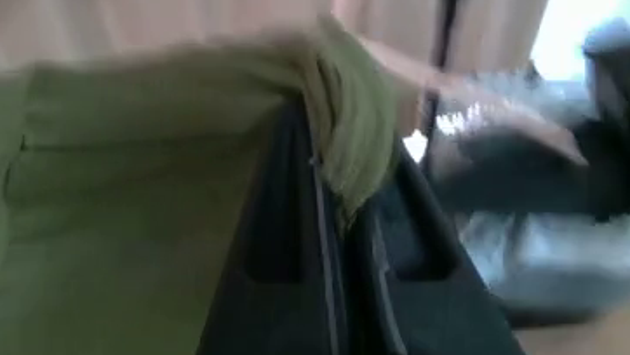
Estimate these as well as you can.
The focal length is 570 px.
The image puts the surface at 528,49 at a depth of 156.2cm.
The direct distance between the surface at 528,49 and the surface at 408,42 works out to 51.0cm.
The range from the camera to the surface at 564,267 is 97.5cm.
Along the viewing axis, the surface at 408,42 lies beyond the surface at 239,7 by 32.5cm.
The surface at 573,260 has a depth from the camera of 95.9cm.
